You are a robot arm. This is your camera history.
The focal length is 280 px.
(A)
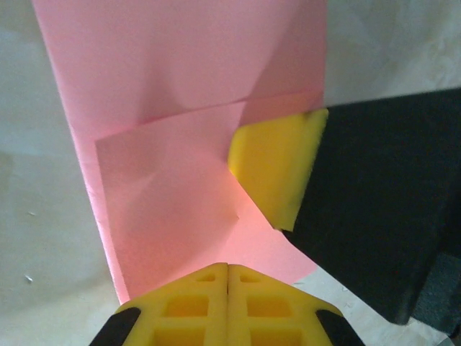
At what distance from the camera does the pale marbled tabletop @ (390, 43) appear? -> 13.3 cm
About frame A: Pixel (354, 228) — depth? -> 6.8 cm
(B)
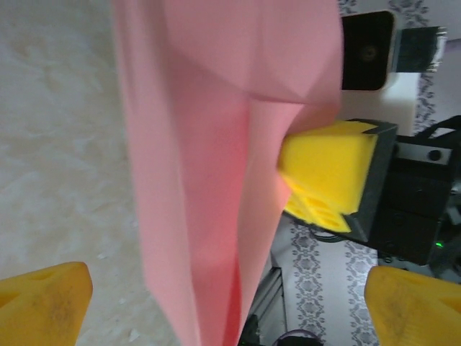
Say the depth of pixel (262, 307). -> 63.6 cm
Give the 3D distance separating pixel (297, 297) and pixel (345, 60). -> 73.1 cm
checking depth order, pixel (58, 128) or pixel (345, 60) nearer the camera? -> Pixel (345, 60)
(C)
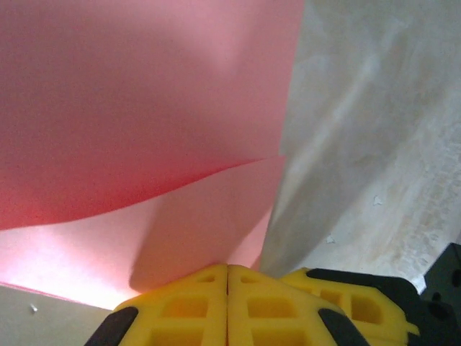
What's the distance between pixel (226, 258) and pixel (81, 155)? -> 5.9 cm
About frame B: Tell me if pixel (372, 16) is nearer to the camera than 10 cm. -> No
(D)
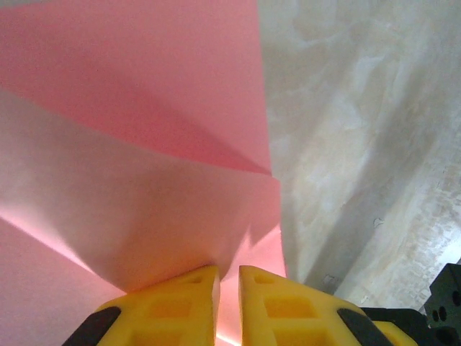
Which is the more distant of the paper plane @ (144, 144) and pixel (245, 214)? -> Pixel (245, 214)
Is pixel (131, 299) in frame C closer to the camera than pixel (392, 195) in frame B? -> Yes
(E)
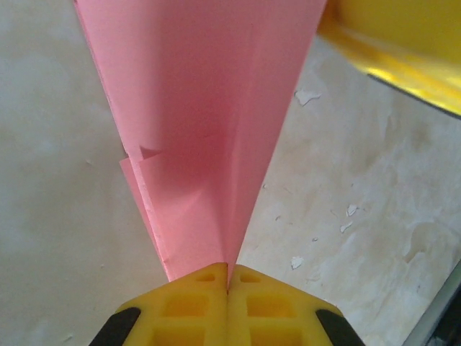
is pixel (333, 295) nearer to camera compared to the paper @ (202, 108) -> No
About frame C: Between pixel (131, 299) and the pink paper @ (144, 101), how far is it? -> 4.7 cm
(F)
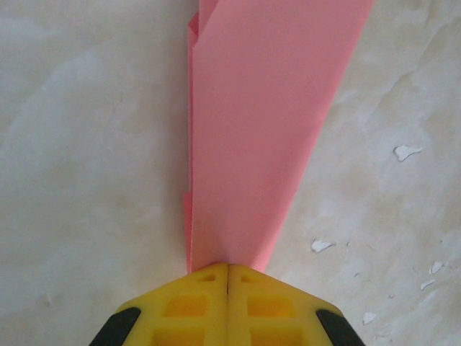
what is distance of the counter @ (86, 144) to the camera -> 7.0 cm
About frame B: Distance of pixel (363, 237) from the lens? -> 13.3 cm
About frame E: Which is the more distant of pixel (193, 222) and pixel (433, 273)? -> Pixel (433, 273)
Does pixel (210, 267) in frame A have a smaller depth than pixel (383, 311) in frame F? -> Yes
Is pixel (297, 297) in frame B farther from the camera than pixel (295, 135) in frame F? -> Yes
